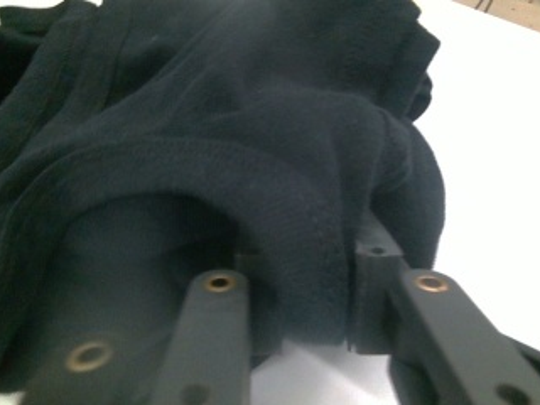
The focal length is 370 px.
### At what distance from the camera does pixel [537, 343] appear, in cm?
14.1

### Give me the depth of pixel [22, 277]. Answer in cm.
8.9

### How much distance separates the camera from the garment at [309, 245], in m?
0.076

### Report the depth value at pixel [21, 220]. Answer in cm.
8.5

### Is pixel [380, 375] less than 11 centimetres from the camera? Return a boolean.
false

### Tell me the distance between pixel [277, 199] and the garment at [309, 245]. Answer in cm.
1.2

